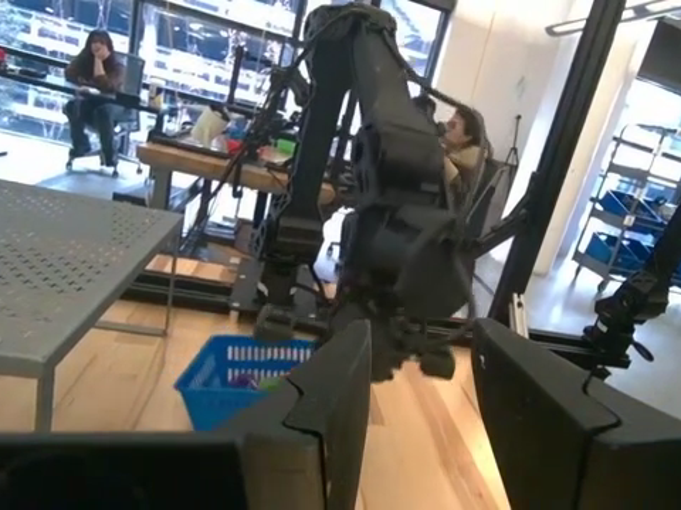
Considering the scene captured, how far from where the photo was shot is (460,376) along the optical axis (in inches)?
25.40

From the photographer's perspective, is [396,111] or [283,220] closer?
[396,111]

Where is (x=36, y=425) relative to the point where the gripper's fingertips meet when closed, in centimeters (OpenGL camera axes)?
(-18.7, -7.4, -15.8)

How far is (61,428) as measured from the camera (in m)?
0.412

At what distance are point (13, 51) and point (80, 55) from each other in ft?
1.390

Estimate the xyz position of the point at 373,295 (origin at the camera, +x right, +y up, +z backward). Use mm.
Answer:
(28, -33, -373)

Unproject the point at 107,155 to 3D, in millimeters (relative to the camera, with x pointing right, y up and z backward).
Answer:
(-1772, 765, -3691)

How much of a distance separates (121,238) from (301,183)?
24.7cm

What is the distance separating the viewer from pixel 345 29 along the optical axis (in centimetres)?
48.5

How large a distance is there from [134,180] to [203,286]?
336.6 centimetres

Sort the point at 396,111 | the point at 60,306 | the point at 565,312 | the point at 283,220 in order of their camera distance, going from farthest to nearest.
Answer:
the point at 565,312
the point at 283,220
the point at 396,111
the point at 60,306

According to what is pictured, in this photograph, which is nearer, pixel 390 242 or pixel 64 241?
pixel 390 242

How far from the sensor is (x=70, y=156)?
371.9cm

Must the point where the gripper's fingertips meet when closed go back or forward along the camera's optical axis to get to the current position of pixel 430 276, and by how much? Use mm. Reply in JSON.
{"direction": "forward", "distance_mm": 210}

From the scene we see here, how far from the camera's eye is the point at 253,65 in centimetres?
366.2

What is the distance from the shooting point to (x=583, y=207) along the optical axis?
4.320 meters

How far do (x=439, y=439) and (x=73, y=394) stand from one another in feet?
1.213

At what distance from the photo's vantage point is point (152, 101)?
369.1 centimetres

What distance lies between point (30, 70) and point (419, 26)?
305.5cm

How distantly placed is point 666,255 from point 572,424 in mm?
812

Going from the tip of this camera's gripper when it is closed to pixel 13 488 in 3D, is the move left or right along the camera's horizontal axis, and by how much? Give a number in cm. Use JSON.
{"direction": "left", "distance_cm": 4.6}

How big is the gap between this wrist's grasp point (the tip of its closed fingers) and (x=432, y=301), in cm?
22.1

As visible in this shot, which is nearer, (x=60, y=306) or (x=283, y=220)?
(x=60, y=306)

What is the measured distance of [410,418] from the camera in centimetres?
52.3

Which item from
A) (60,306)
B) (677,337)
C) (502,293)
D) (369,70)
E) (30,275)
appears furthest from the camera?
(677,337)

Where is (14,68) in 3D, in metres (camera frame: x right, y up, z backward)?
(-2.288, 1.320, -3.470)

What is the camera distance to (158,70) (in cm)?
367.2
